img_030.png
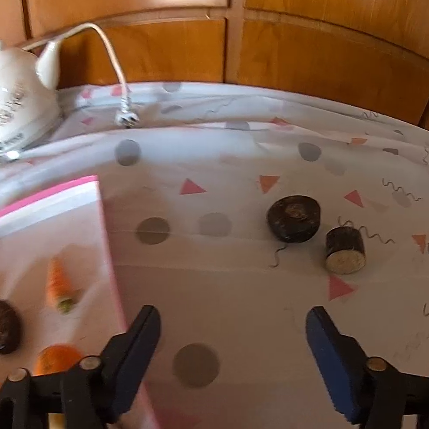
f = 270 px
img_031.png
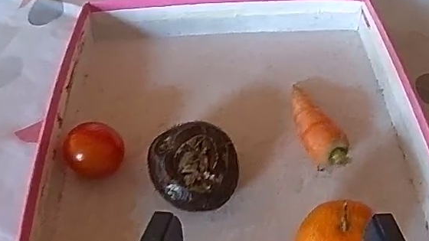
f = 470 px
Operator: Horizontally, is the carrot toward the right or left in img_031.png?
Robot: right
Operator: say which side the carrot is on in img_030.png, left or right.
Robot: left
